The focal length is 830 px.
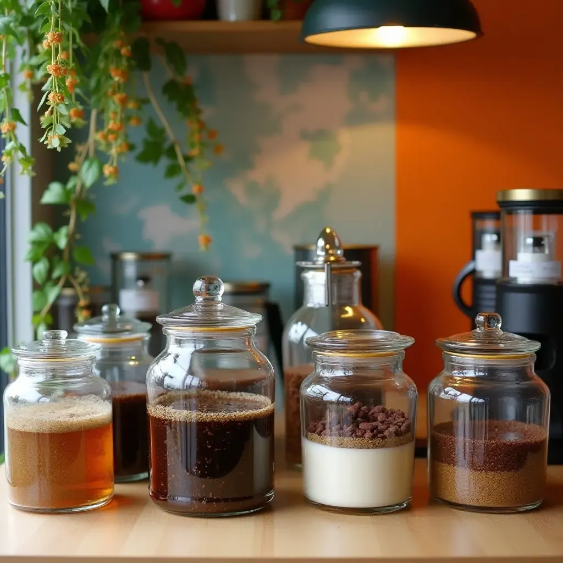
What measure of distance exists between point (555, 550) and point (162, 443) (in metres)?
0.49

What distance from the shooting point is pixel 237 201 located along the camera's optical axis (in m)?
1.95

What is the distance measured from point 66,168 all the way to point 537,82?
111 cm

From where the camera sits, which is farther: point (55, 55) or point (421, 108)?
point (421, 108)

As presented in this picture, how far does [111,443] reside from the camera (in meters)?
1.12

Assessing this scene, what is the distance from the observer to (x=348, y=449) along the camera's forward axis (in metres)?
1.05

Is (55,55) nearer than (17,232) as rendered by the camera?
Yes

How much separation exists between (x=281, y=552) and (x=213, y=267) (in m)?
1.09

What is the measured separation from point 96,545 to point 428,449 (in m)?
0.45

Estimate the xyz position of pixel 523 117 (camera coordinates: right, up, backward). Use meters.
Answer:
(0.56, 0.38, -1.91)

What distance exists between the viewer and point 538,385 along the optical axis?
43.6 inches

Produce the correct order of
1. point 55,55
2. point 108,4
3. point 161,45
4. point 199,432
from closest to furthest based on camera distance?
point 199,432
point 55,55
point 108,4
point 161,45

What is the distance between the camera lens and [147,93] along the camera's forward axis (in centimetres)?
190

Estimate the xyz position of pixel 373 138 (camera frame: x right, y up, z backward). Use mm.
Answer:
(214, 333, -1930)

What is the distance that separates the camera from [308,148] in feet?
6.32

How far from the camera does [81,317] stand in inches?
67.6

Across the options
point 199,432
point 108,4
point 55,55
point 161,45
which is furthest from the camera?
point 161,45

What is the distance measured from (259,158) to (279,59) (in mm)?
232

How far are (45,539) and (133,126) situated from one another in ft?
3.69

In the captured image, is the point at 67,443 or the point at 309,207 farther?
the point at 309,207

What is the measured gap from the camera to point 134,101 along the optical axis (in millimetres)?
1674

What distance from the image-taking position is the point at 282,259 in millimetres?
1956

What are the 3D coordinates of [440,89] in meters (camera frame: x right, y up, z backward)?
(0.37, 0.44, -1.92)
